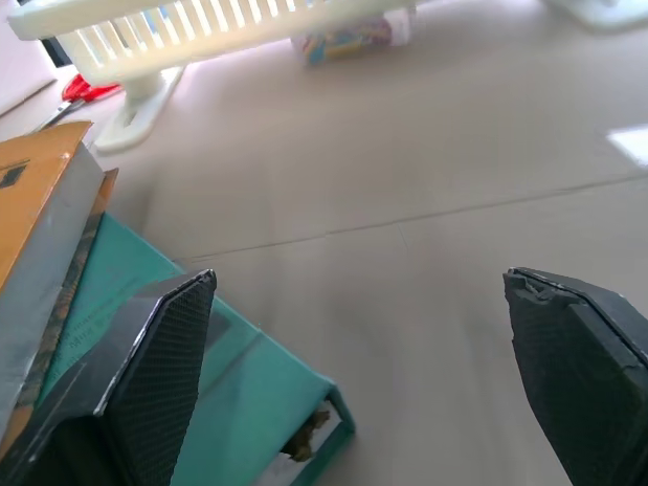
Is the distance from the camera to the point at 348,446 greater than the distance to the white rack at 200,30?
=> no
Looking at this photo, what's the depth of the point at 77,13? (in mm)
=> 249
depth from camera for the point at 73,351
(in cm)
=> 13.6
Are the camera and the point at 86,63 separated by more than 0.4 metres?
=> no
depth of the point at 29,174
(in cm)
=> 18.4
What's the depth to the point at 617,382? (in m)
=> 0.062
